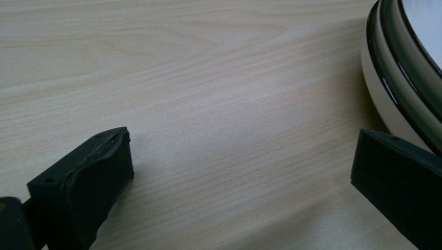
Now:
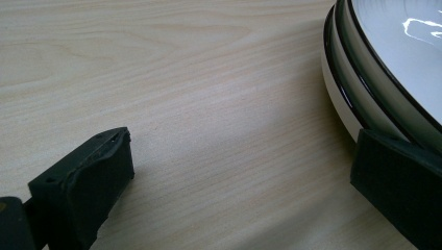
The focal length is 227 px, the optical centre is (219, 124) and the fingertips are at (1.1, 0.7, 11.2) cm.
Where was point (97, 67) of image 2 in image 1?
[139, 62]
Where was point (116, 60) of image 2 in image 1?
[156, 56]
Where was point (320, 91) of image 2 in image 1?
[358, 90]
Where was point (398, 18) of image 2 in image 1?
out of view
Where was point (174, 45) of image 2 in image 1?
[211, 42]
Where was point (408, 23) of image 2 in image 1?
out of view
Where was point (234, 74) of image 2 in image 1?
[269, 72]
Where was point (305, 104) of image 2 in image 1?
[342, 104]
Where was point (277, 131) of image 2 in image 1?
[314, 130]
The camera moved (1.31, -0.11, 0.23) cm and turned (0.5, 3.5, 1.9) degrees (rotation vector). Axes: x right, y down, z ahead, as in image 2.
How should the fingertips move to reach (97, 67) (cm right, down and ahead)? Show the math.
Same point in image 1: (139, 62)
Lens distortion: small
Corrected for the turn = (139, 62) rotated by (-0.5, -3.5, -1.9) degrees = (121, 66)
Disparity in x = 121 - 97 = 24 px
Pixels from centre = 121 - 219 = -98 px
Depth = (focal length * move right - pixels from centre * move ahead) / disparity = (227 * 1.31 - (-98) * 0.23) / 24 = (297.37 - (-22.54)) / 24 = 319.91 / 24 = 13.3 cm
Right of the camera: about -7.3 cm
Down from the camera: about -3.4 cm
From the fingertips = (right, down, depth) - fingertips = (-7.3, -3.4, 13.3) - (1.1, 0.7, 11.2) = (-8.4, -4.1, 2.1) cm
Between the fingers? no
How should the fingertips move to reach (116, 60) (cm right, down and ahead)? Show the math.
Same point in image 1: (156, 56)
Lens distortion: small
Corrected for the turn = (156, 56) rotated by (-0.5, -3.5, -1.9) degrees = (139, 59)
Disparity in x = 139 - 116 = 23 px
Pixels from centre = 139 - 219 = -80 px
Depth = (focal length * move right - pixels from centre * move ahead) / disparity = (227 * 1.31 - (-80) * 0.23) / 23 = (297.37 - (-18.4)) / 23 = 315.77 / 23 = 13.7 cm
Right of the camera = (x - centre x) * depth / focal length = (116 - 219) * 13.7 / 227 = -6.2 cm
Down from the camera = (y - centre y) * depth / focal length = (60 - 124) * 13.7 / 227 = -3.9 cm
From the fingertips = (right, down, depth) - fingertips = (-6.2, -3.9, 13.7) - (1.1, 0.7, 11.2) = (-7.3, -4.6, 2.5) cm
Between the fingers? no
